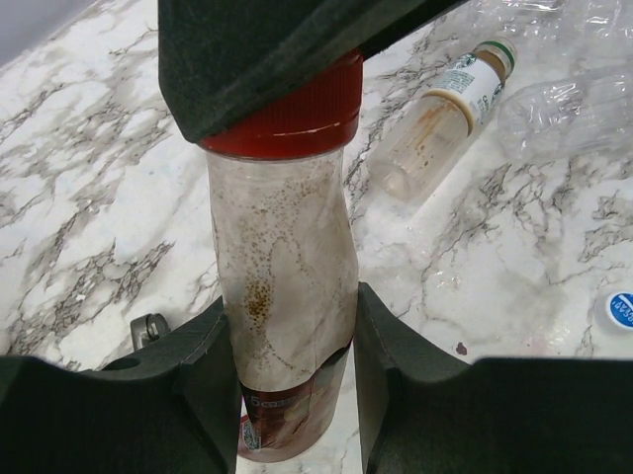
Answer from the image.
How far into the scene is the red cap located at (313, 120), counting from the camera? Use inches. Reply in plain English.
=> Relative to the camera, the red cap located at (313, 120) sits at a depth of 3.1in.
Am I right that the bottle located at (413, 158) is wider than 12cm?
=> No.
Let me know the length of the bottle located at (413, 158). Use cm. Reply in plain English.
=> The longest visible dimension of the bottle located at (413, 158) is 17.3cm.
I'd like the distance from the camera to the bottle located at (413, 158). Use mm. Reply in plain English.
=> The camera is separated from the bottle located at (413, 158) by 298mm.
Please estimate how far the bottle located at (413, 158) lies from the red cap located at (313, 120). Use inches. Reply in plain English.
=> A string stretched from the bottle located at (413, 158) to the red cap located at (313, 120) would measure 9.3in.
